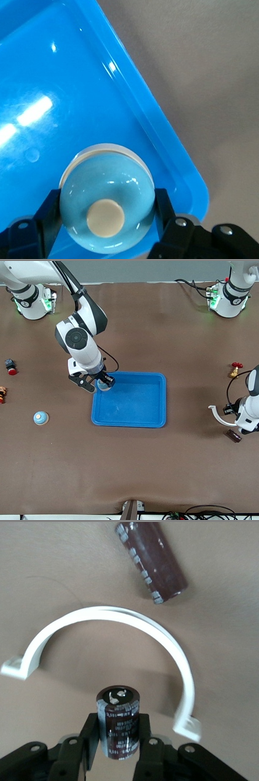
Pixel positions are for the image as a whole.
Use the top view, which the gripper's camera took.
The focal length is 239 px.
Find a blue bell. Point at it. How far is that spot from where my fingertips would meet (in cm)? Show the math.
Where the fingertips would meet: pixel (107, 199), depth ≈ 16.4 cm
Blue bell: pixel (106, 209), depth ≈ 11.6 cm
Ahead = object depth - fingertip depth = 11.6 - 16.4 = -4.8 cm
Right of the fingertips ≈ 0.2 cm
Down from the fingertips ≈ -1.2 cm
Total distance = sqrt(ahead^2 + right^2 + down^2) = sqrt((-4.8)^2 + 0.2^2 + (-1.2)^2) = 5.0 cm
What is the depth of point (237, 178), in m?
0.24
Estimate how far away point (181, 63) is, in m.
0.22
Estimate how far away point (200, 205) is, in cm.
20.9
